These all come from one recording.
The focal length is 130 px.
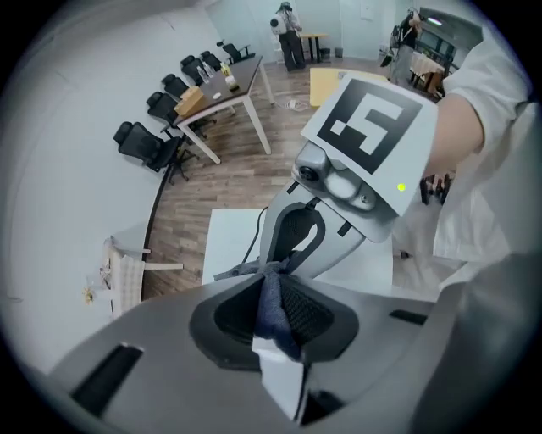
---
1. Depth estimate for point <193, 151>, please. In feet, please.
The camera is 6.2 feet from point <193, 151>.
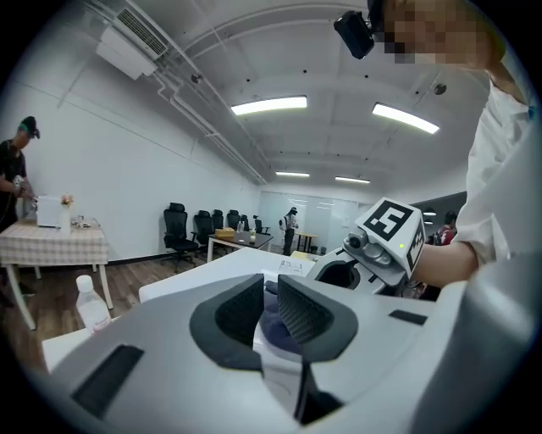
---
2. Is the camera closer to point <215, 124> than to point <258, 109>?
Nope.
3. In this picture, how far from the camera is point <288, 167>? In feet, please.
Roughly 17.8 feet from the viewpoint.
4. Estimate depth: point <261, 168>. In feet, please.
Around 18.3 feet.
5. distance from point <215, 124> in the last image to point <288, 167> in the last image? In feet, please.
About 11.5 feet.
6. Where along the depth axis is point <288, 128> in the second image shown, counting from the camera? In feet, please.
Roughly 10.9 feet.
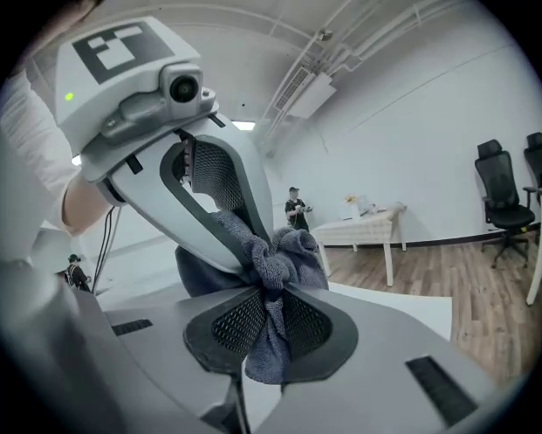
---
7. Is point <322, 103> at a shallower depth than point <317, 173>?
Yep.
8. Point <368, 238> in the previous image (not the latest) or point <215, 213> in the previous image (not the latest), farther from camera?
Point <215, 213> in the previous image (not the latest) is farther.
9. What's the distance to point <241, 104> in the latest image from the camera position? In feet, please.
I'd say 7.2 feet.
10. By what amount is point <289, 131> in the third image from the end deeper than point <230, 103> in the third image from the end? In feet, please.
Point <289, 131> in the third image from the end sits 2.2 feet further back.
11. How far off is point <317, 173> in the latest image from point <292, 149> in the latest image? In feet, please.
Approximately 3.4 feet.
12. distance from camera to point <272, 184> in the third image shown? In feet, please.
The depth is 12.6 feet.
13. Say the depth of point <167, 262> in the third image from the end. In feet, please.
Approximately 4.6 feet.
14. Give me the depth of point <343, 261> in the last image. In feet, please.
6.7 feet, roughly.
